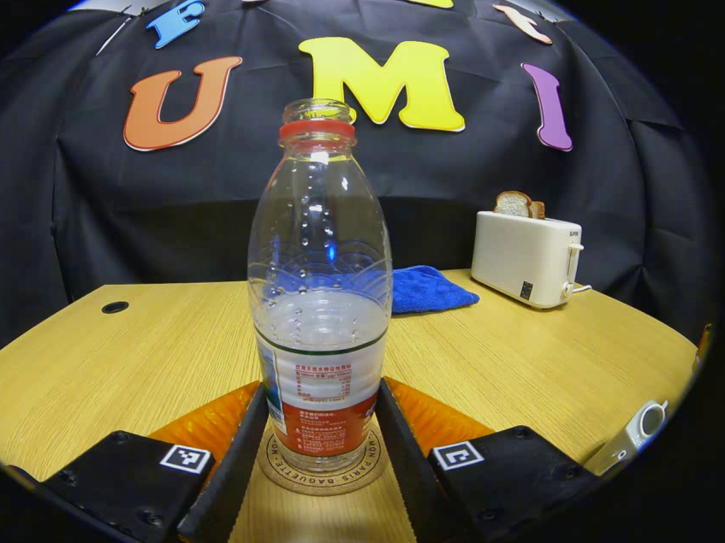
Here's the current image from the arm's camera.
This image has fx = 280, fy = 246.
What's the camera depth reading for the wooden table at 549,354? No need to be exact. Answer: 245 mm
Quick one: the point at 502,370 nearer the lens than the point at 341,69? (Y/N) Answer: Y
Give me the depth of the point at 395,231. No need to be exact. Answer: 499 mm
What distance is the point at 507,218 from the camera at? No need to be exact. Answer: 395 mm
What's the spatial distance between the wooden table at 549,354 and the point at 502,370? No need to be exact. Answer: 78 mm
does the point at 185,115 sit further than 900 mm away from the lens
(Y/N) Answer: N
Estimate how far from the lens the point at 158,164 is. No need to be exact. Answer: 378 mm
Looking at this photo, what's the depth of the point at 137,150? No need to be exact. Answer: 358 mm
